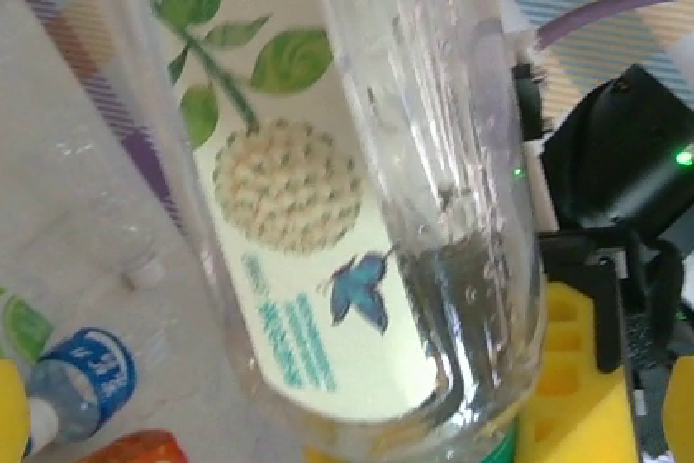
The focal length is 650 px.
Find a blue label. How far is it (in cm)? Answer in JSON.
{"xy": [93, 351], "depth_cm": 43.3}
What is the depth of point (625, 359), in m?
0.15
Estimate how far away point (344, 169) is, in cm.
9.7
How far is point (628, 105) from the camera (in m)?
0.26
